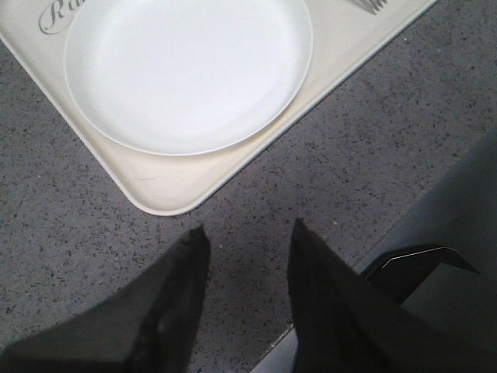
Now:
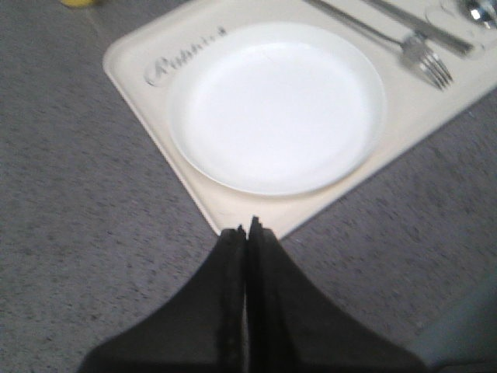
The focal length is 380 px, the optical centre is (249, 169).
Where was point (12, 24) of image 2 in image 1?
out of view
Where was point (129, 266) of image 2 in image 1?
[41, 249]
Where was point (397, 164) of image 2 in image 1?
[325, 102]
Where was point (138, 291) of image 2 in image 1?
[54, 275]
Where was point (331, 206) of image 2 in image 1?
[258, 156]
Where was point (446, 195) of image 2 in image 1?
[376, 131]
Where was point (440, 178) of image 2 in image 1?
[370, 112]
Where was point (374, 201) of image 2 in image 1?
[303, 146]
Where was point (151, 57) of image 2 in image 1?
[43, 1]
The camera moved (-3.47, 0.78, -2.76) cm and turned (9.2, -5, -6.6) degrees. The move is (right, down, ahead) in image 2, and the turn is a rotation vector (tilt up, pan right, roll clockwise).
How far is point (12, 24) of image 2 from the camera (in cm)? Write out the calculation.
Match in image 1: out of view, so can't triangulate
Depth by eye ≈ 46.1 cm
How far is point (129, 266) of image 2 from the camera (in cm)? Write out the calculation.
Match in image 1: (41, 249)
Lens distortion: small
Without the rotation = (41, 249) rotated by (-9.2, 5, 6.6) degrees = (63, 287)
Parallax in x = 63 − 129 = -66 px
Pixels from centre = 63 − 249 = -186 px
Depth = (focal length × move right − pixels from centre × move ahead) ÷ parallax = (380 × (-3.47) − (-186) × (-2.76)) ÷ (-66) = (-1318.6 − 513.36) ÷ (-66) = -1831.96 ÷ (-66) = 27.8 cm
